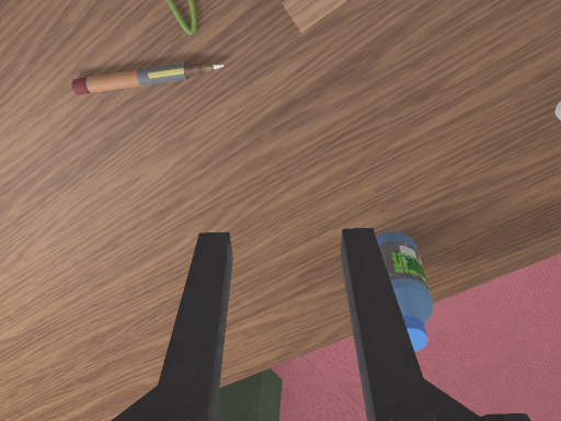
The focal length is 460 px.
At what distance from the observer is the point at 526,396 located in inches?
70.95

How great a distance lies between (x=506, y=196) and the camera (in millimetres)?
413

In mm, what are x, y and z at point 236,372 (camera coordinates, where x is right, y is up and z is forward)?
(-56, -203, 582)

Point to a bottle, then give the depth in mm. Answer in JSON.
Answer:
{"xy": [408, 283], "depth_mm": 385}

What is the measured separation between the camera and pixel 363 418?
1955 mm

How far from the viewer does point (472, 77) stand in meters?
0.354

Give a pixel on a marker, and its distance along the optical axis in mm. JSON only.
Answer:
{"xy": [139, 77], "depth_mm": 358}

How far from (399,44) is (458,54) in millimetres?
45

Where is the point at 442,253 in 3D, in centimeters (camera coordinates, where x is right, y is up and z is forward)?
(15.9, -4.2, 45.4)

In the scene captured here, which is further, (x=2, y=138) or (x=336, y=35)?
(x=2, y=138)

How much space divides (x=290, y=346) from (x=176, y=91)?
325mm

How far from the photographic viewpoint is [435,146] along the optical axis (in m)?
0.389

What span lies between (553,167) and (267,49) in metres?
0.260

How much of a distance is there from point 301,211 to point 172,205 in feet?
0.404

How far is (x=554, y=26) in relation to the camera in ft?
1.084

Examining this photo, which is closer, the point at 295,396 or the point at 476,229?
the point at 476,229

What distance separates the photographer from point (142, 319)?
536 millimetres

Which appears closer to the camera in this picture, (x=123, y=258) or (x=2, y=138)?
(x=2, y=138)

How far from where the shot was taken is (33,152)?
417 millimetres
